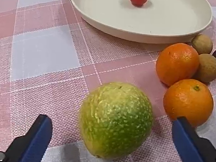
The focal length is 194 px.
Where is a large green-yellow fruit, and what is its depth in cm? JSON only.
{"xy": [115, 120], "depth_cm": 12.9}
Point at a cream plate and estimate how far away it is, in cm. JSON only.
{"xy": [141, 34], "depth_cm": 22.2}
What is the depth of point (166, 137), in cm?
16.8
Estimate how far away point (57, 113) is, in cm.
18.2
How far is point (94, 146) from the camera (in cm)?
13.0
